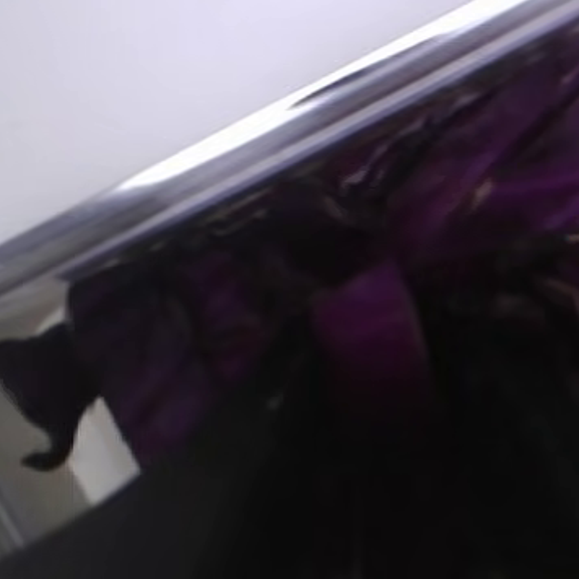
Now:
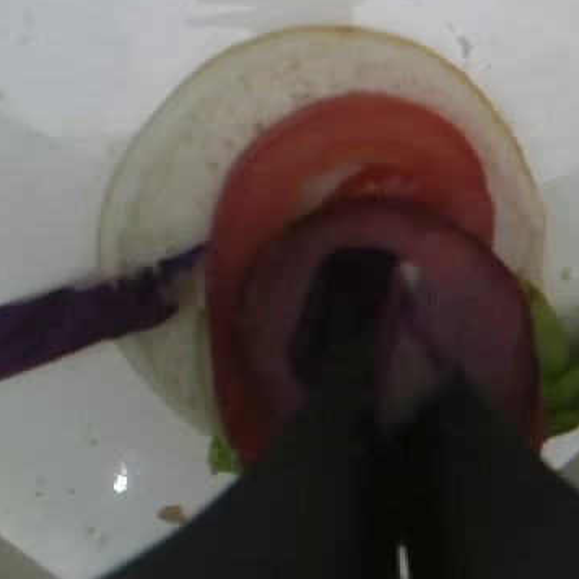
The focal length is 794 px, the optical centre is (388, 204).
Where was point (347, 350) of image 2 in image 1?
on the gripper
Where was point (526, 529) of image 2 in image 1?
on the gripper
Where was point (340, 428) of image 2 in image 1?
on the gripper
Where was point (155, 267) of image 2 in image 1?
out of view
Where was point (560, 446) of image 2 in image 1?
out of view
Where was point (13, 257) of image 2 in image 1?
out of view
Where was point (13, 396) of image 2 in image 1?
out of view
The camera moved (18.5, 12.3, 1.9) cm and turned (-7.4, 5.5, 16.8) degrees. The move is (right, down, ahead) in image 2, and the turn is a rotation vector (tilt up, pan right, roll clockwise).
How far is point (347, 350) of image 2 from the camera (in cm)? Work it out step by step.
Same point in image 1: it moves with the camera, so can't triangulate
Depth: about 10.8 cm
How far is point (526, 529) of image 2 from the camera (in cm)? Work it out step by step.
Same point in image 1: it moves with the camera, so can't triangulate
Depth: about 6.6 cm
